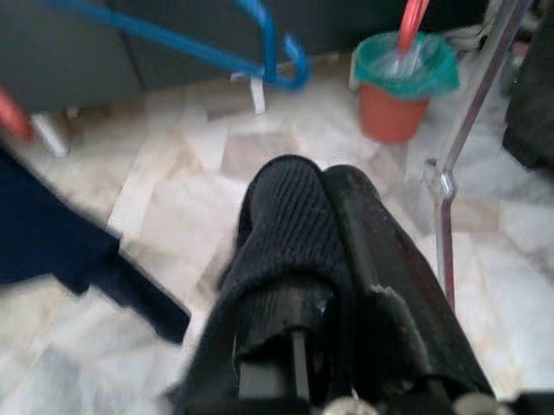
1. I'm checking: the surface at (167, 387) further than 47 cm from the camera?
yes
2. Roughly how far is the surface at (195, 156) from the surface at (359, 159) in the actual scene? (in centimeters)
53.3 cm
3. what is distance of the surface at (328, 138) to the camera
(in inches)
46.0 in
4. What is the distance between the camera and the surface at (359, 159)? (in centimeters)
109.9 cm
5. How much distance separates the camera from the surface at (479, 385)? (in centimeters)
7.0 cm
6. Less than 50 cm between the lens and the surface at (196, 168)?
no
